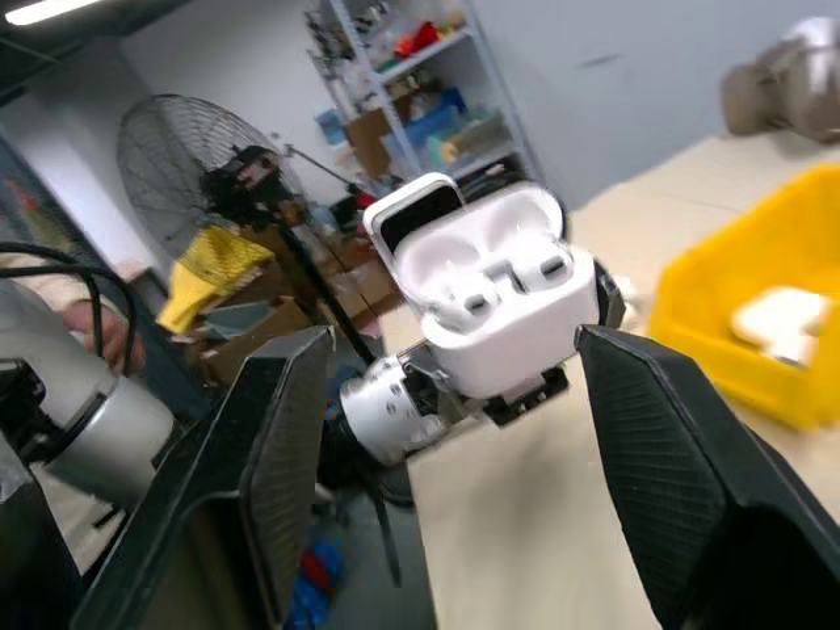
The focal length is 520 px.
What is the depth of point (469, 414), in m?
0.30
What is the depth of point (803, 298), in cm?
35.4
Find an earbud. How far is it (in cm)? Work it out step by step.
Location: (465, 302)
Edge pixels: (446, 326), (486, 276)
Size in pixels = sqrt((486 - 446)^2 + (326 - 276)^2) = 64 px
Actual size ≈ 2.4 cm
Distance = focal length * actual size / size in pixels = 520 * 2.4 / 64 = 19.5 cm
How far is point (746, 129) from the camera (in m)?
0.74
